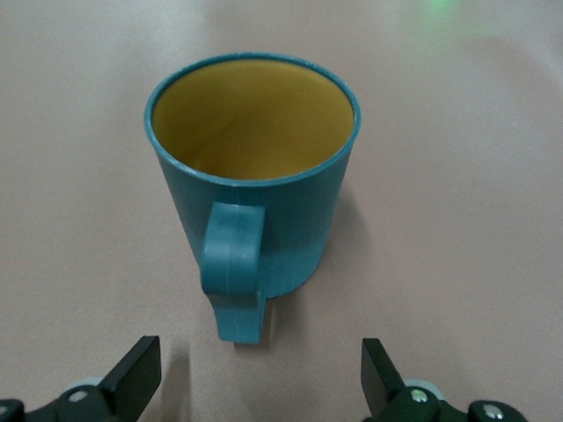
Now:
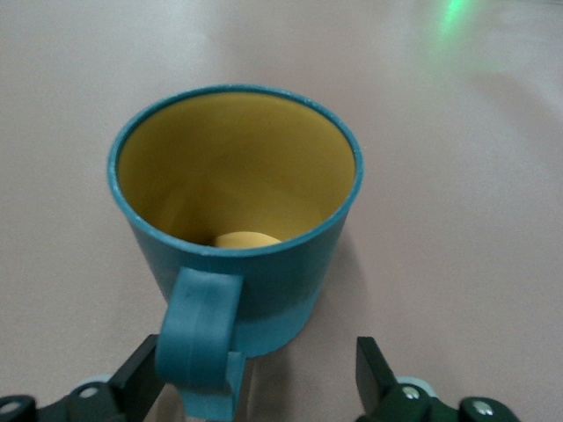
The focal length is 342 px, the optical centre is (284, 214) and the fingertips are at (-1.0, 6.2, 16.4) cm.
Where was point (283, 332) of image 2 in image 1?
[298, 273]
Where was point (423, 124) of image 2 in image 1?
[417, 89]
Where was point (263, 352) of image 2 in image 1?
[280, 292]
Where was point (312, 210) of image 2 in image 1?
[317, 160]
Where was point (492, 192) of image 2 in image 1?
[483, 150]
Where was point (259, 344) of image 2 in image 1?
[278, 283]
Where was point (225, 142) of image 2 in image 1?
[237, 105]
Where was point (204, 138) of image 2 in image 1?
[219, 102]
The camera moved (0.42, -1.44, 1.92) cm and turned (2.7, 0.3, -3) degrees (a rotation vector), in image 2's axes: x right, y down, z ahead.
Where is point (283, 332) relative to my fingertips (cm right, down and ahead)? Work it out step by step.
Same point in image 1: (298, 273)
Lens distortion: small
With the camera's turn undone = (298, 273) rotated by (-2.7, -0.3, 3) degrees = (293, 290)
Disparity in y = 290 - 332 = -42 px
Pixels from centre = 290 - 214 = 76 px
Depth = (focal length * move down - pixels from centre * move ahead) / disparity = (342 * (-1.44) - 76 * 1.92) / (-42) = (-492.48 - 145.92) / (-42) = -638.4 / (-42) = 15.2 cm
Right of the camera = (x - centre x) * depth / focal length = (283 - 284) * 15.2 / 342 = 0.0 cm
Down from the camera = (y - centre y) * depth / focal length = (332 - 214) * 15.2 / 342 = 5.2 cm
From the fingertips = (right, down, depth) - fingertips = (0.0, 5.2, 15.2) - (-1.0, 6.2, 16.4) = (1.0, -1.0, -1.2) cm
Between the fingers? maybe
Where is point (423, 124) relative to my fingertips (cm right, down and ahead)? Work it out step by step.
Same point in image 1: (417, 89)
Lens distortion: small
With the camera's turn undone = (417, 89) rotated by (-2.7, -0.3, 3) degrees = (419, 114)
Disparity in y = 114 - 124 = -10 px
Pixels from centre = 114 - 214 = -100 px
Depth = (focal length * move down - pixels from centre * move ahead) / disparity = (342 * (-1.44) - (-100) * 1.92) / (-10) = (-492.48 - (-192)) / (-10) = -300.48 / (-10) = 30.0 cm
Right of the camera ≈ 12.3 cm
Down from the camera ≈ -8.0 cm
From the fingertips = (right, down, depth) - fingertips = (12.3, -8.0, 30.0) - (-1.0, 6.2, 16.4) = (13.3, -14.2, 13.6) cm
Between the fingers? no
